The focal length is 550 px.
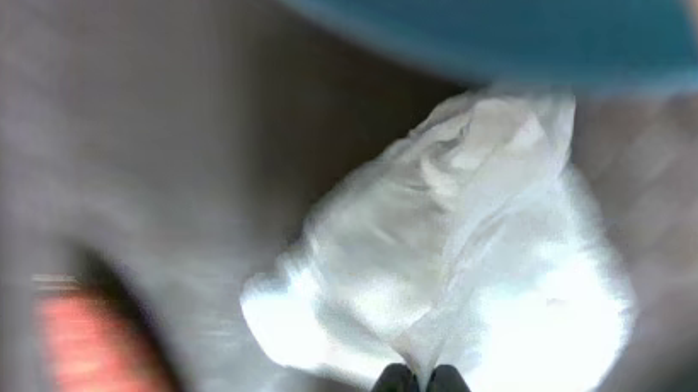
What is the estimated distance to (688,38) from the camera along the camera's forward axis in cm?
10.7

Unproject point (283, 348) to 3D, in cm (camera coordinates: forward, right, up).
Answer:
(14.7, -1.7, -4.0)

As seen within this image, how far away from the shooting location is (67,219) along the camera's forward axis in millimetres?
144

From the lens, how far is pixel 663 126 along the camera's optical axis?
143mm

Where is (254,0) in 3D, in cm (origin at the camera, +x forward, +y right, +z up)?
(14.0, -2.3, 4.8)

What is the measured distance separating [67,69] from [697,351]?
0.18 meters

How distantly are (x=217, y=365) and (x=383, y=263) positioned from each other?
51mm

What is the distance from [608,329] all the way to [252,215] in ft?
0.33

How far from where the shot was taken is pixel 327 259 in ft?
0.47

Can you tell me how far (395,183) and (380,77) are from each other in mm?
27

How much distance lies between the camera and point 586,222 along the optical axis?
5.56 inches

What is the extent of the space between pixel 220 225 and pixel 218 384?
0.137ft

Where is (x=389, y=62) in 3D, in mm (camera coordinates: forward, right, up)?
(142, 11, 34)

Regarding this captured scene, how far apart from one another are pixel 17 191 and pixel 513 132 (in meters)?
0.12

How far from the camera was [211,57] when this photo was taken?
14.1 centimetres

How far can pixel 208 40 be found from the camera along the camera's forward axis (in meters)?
0.14

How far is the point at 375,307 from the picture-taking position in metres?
0.14

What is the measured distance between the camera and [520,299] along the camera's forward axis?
0.458 ft
